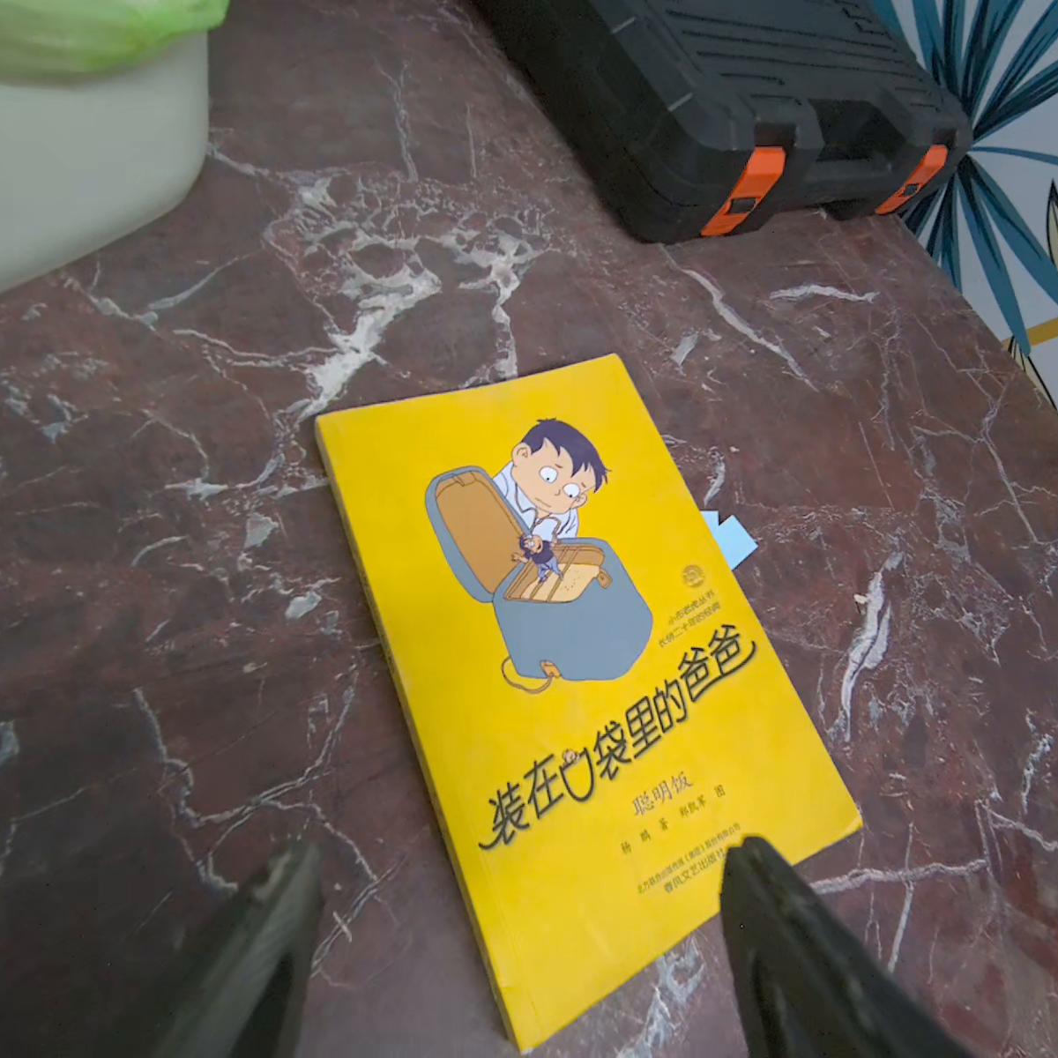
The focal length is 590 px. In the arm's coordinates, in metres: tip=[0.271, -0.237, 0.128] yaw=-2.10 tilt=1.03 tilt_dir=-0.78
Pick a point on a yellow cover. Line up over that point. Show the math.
Yellow cover: pixel (618, 740)
Where the gripper would land: (382, 873)
Gap right in the image: about 0.078 m
Gap up in the image: about 0.040 m
Image right, in the arm's axes = (cos(yaw), sin(yaw)) = (cos(-2.10), sin(-2.10)) = (-0.505, -0.863)
Image up, in the arm's axes = (-sin(yaw), cos(yaw)) = (0.863, -0.505)
Move = gap right * image right + gap up * image up = 0.078 * (-0.505, -0.863) + 0.040 * (0.863, -0.505) = (-0.005, -0.088) m
Goal = tip + move = (0.271, -0.237) + (-0.005, -0.088) = (0.266, -0.325) m
Distance to move = sqrt((-0.005)^2 + (-0.088)^2) = 0.088 m
Lined up to begin with (within 0.02 m)? 0.088 >= 0.02, so no
